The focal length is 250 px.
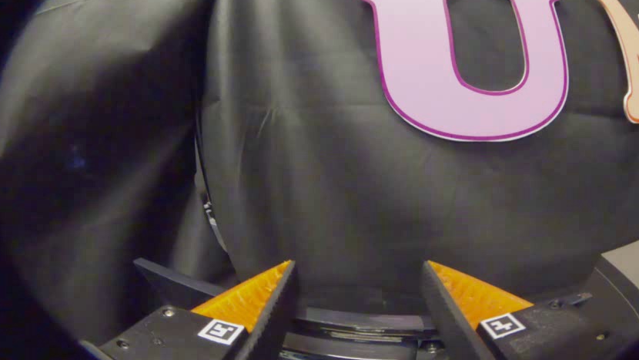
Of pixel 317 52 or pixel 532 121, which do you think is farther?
pixel 317 52

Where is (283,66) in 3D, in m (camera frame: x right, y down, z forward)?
(-0.058, -0.185, 0.329)

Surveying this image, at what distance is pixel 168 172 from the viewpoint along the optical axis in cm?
34.1

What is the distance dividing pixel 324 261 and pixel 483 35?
44.6 cm

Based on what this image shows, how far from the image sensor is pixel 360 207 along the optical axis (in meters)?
0.35

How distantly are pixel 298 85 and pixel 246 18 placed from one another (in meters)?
0.17

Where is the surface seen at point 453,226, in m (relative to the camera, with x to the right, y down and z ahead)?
(0.178, 0.075, 0.303)

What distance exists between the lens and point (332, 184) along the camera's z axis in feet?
1.16

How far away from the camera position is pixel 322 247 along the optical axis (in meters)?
0.39

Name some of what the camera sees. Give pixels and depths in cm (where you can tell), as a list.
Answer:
- washing machine lid [357,322]
- booth wall [296,149]: 35.9 cm

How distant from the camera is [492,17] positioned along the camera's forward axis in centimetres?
19.9

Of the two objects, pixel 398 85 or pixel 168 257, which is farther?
pixel 168 257

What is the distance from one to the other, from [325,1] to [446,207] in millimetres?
383

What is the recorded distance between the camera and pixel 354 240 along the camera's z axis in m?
0.36

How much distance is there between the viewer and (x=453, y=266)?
1.028 feet

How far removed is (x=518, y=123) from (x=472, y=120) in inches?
2.53

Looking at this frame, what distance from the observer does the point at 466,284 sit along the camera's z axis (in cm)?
10.5

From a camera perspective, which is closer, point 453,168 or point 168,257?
point 453,168
